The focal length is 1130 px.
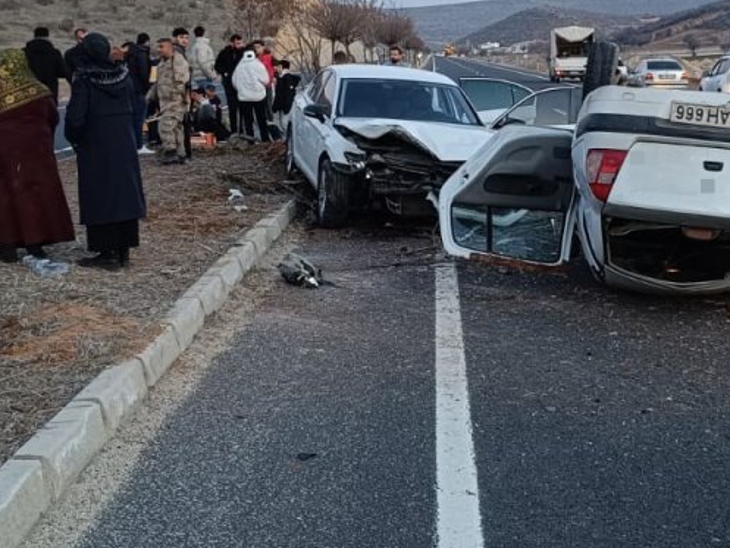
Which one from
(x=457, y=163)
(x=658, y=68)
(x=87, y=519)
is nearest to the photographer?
(x=87, y=519)

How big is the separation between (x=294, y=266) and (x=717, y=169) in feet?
11.2

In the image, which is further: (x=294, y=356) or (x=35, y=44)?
(x=35, y=44)

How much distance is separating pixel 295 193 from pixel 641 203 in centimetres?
638

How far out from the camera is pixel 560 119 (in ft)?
29.0

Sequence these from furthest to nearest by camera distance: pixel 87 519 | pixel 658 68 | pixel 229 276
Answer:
pixel 658 68 → pixel 229 276 → pixel 87 519

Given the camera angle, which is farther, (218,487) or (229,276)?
(229,276)

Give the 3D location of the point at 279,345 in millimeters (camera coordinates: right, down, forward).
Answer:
(-495, 421, 6752)

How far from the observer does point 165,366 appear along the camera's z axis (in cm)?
620

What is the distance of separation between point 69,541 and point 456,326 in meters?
3.42

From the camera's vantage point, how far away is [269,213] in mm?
10902

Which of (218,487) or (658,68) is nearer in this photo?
(218,487)

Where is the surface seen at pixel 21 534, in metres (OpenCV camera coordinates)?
(-1.22, 0.92, 4.16)

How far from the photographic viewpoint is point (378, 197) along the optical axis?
1027cm

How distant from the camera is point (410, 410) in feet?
17.9

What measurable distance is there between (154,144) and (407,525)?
49.4 ft

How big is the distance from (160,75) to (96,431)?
1074cm

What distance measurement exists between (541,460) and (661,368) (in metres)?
1.62

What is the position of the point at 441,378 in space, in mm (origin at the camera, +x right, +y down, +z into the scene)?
(409, 546, 5955)

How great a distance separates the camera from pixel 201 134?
18.0 m

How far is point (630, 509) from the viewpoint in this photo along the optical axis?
4.21 metres

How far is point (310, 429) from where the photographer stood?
17.1 feet

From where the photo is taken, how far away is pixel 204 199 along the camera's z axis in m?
12.0
